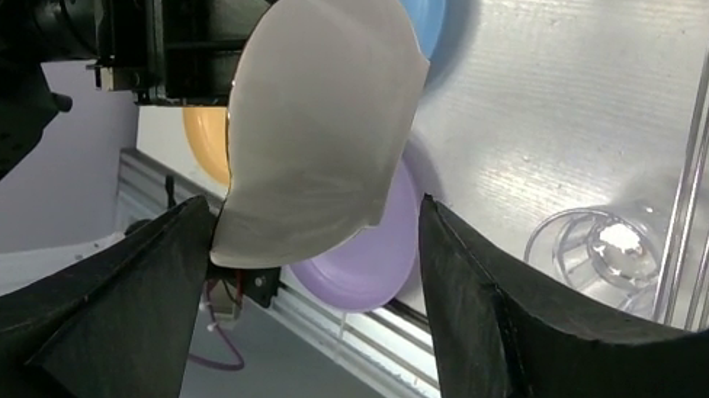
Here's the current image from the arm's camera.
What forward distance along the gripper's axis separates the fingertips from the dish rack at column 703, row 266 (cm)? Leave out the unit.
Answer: 10
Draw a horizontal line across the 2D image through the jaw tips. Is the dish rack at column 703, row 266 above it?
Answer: no
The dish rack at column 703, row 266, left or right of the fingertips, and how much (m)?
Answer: right 0.25
